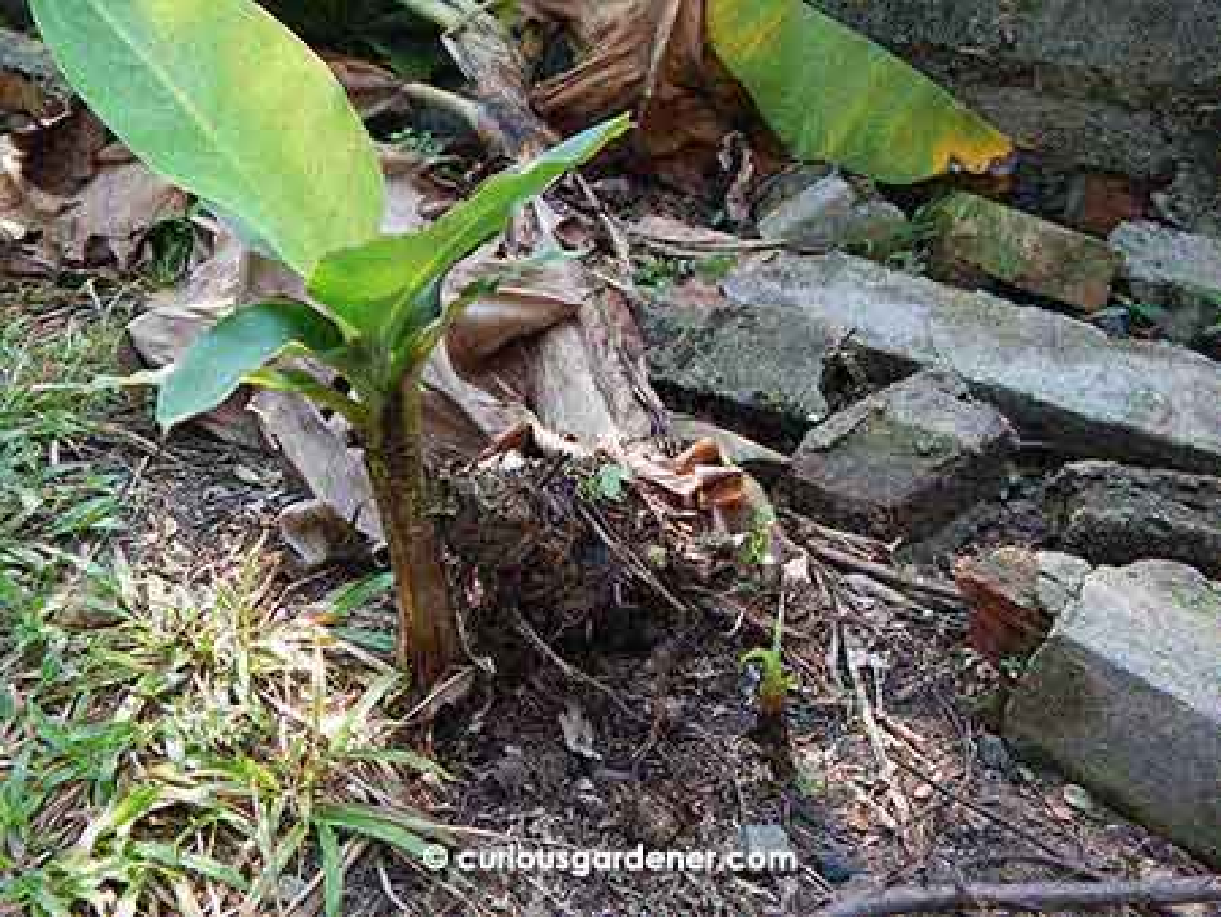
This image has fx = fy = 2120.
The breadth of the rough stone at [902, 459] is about 0.5 feet.
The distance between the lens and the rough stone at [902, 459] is 6.8 feet.
